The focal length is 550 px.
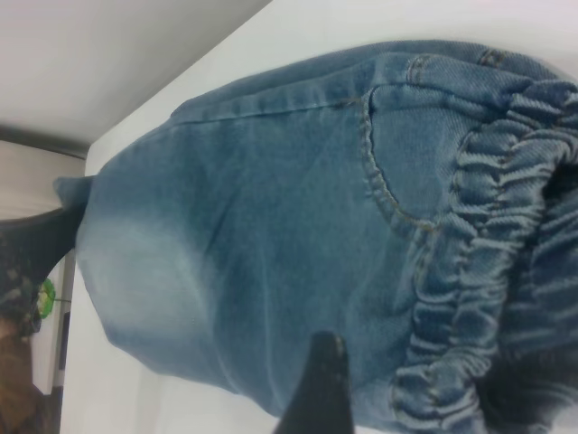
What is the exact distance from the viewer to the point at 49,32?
613mm

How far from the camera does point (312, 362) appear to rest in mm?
104

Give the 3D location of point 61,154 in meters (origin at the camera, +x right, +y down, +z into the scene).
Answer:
(-0.410, -0.125, 1.021)

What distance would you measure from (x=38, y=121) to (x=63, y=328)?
35.67 inches

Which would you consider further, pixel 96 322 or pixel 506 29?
pixel 96 322

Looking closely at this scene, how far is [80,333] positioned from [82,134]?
339 mm

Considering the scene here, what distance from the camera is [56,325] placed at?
5.299 ft

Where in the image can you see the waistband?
[469,271]

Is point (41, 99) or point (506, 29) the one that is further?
point (41, 99)

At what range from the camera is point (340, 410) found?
8.9 centimetres

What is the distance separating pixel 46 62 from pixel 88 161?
10.27 inches

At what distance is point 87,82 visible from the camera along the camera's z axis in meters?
0.737

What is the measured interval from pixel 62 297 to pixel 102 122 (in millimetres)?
903

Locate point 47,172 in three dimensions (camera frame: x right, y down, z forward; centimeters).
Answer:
(-42.8, -9.0, 100.2)

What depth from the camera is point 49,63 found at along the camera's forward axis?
69.0 cm

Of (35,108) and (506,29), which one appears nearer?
(506,29)

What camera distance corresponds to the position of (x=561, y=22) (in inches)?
9.75

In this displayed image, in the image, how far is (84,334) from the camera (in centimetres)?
80.9
